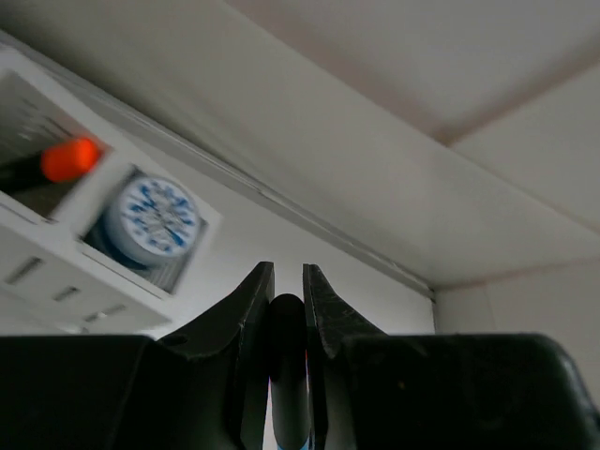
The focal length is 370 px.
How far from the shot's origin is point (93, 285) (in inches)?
9.75

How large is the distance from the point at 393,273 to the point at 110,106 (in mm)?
638

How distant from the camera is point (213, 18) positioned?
1.154ft

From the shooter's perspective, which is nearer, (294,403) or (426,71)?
(294,403)

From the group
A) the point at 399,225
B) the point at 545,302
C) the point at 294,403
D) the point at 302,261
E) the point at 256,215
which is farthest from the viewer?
the point at 545,302

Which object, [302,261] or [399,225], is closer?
[302,261]

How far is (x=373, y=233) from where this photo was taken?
2.402ft

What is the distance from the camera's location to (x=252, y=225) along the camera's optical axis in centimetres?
54.1

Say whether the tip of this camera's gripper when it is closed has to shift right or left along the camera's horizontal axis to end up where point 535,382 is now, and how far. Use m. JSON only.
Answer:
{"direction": "right", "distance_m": 0.026}

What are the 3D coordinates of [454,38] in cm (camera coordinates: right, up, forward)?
(14.9, 18.8, 35.7)

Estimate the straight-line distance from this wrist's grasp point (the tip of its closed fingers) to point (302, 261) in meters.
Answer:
0.453

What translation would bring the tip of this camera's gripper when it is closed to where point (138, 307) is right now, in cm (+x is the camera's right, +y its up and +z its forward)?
(-11.4, -4.0, 11.6)

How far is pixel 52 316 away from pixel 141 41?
28.7cm

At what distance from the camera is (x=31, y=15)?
373 millimetres

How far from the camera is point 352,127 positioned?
0.460 m

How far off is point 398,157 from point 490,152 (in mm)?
119

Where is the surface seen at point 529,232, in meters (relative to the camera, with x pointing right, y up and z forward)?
(0.423, -0.003, 0.678)

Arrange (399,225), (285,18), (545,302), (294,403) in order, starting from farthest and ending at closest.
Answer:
(545,302)
(399,225)
(285,18)
(294,403)

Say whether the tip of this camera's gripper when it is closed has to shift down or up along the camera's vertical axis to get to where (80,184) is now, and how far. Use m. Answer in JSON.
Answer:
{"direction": "up", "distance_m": 0.048}

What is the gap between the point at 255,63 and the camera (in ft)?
1.281

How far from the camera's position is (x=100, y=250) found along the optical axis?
0.817ft

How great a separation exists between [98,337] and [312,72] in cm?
40.3

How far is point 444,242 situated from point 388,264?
13.5cm

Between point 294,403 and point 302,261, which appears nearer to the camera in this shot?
point 294,403

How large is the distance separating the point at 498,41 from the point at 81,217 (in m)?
0.398

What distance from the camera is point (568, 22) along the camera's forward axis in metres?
0.331

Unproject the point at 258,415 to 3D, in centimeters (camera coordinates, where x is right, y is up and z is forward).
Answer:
(-1.2, -4.9, 9.6)
